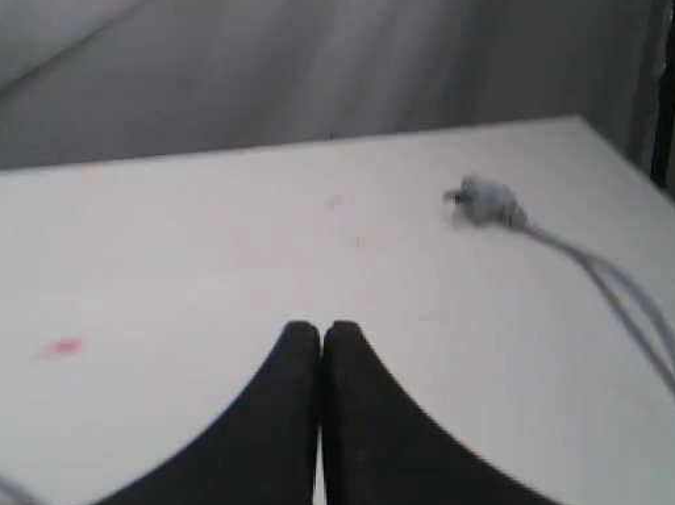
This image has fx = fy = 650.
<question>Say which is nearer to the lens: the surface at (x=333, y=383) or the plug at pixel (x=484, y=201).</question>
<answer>The surface at (x=333, y=383).</answer>
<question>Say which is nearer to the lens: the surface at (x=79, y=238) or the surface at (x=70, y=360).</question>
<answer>The surface at (x=70, y=360).</answer>
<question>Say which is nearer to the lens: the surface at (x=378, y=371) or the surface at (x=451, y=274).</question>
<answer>The surface at (x=378, y=371).</answer>
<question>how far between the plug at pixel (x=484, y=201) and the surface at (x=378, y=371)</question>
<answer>About 44.6 cm.</answer>
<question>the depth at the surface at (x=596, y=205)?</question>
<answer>About 54.7 cm.</answer>
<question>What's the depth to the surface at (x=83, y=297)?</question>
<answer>About 48.0 cm.</answer>
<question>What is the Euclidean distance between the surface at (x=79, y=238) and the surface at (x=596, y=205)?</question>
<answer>About 43.6 cm.</answer>
